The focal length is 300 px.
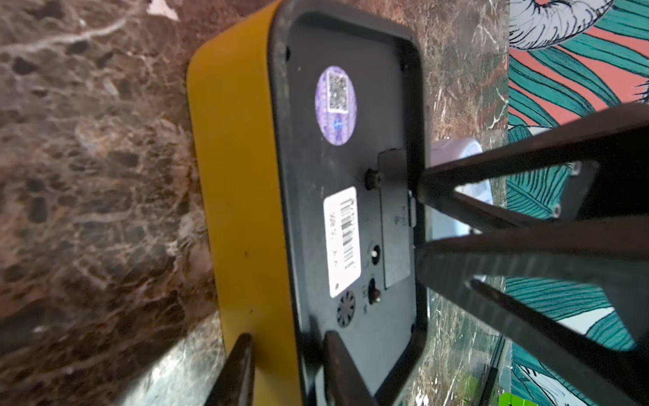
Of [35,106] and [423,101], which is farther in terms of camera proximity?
[423,101]

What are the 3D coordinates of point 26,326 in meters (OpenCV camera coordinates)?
(-0.070, 0.027, 0.063)

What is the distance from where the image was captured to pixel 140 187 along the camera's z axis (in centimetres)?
8.0

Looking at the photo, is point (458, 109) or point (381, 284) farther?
point (458, 109)

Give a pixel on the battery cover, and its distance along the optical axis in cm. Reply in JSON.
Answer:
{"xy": [395, 216], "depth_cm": 13.2}

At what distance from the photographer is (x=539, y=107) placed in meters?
0.63

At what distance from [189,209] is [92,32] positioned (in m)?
0.05

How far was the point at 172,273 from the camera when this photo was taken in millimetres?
91

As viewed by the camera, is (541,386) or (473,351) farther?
(541,386)

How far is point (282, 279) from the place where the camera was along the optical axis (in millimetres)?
80

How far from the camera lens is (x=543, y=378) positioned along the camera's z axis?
77.3 cm

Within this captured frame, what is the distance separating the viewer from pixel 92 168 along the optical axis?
70 millimetres

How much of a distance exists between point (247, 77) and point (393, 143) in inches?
2.96

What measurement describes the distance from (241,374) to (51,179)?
0.215 feet

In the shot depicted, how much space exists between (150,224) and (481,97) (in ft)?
1.44

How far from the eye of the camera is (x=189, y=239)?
0.09 meters

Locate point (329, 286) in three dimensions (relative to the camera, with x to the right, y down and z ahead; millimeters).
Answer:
(1, 25, 100)

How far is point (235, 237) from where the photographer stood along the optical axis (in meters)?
0.09
